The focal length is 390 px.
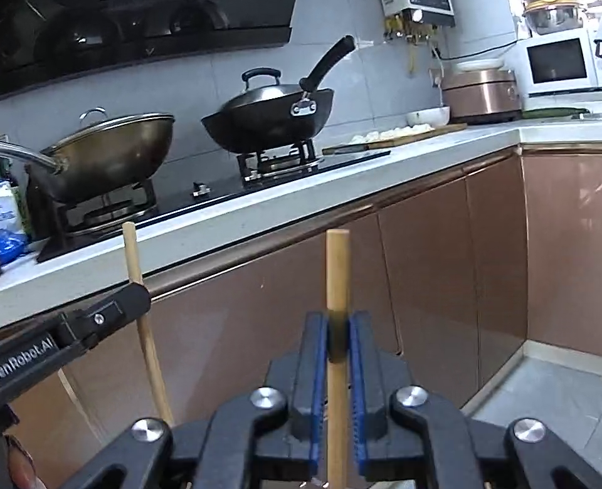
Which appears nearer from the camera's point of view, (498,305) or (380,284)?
(380,284)

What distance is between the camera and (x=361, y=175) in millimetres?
636

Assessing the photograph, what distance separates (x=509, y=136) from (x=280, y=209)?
0.722 meters

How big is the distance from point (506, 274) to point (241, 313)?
79.4 centimetres

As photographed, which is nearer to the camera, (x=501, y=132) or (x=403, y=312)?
(x=403, y=312)

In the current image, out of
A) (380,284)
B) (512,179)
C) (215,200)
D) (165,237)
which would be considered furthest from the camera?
(512,179)

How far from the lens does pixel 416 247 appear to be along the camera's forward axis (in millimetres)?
746

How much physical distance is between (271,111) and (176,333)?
47.8 cm

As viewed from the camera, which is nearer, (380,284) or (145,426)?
(145,426)

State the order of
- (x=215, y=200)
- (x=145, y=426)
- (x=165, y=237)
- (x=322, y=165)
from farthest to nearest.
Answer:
1. (x=322, y=165)
2. (x=215, y=200)
3. (x=165, y=237)
4. (x=145, y=426)

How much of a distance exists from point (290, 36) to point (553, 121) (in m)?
0.898

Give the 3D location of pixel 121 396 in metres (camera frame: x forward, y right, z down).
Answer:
(0.471, -0.254, 0.214)

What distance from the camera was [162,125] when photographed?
2.128 ft

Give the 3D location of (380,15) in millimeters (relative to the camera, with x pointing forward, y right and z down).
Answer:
(1334, 307, -921)

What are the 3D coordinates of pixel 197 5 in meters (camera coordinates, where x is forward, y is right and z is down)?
(0.844, -0.288, -0.617)

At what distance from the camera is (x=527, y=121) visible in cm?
105.4

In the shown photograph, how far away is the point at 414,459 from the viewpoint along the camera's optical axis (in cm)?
6.4

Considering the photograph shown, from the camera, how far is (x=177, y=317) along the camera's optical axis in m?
0.505

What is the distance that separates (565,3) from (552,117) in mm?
494

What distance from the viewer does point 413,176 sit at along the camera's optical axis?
2.322 ft

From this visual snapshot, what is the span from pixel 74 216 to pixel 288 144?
0.496 meters

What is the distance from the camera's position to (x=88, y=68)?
31.80 inches

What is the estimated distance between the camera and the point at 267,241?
567 millimetres
